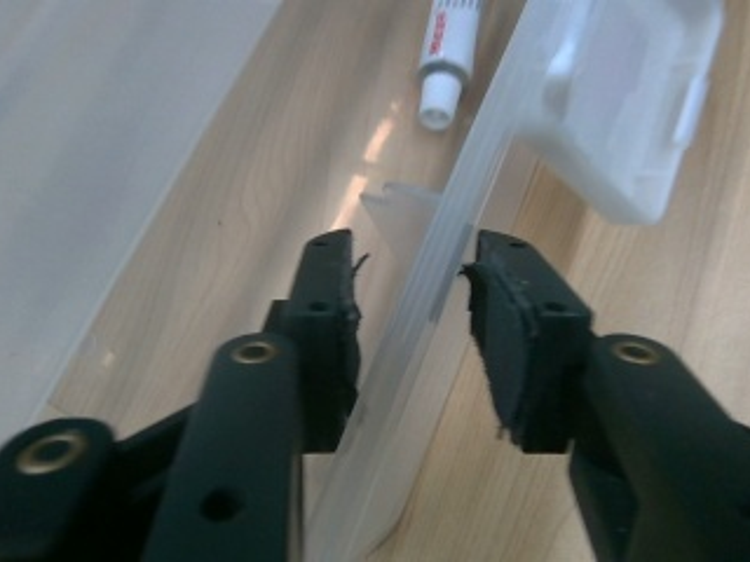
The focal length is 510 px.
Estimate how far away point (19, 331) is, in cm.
22.5
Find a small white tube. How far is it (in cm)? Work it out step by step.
Position in the image: (451, 31)
Endpoints: (420, 60), (471, 67)
Span in the image = √((471 - 420)² + (67 - 60)²) = 51 px
True span ≈ 1.9 cm
Depth = focal length · true span / span in the image = 510 · 1.9 / 51 = 19.0 cm
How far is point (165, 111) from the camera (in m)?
0.24
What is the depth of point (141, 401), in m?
0.20
